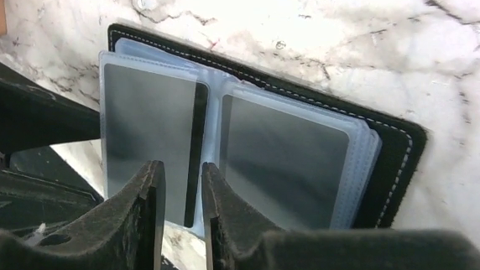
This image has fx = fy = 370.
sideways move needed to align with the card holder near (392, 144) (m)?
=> 0.07 metres to the right
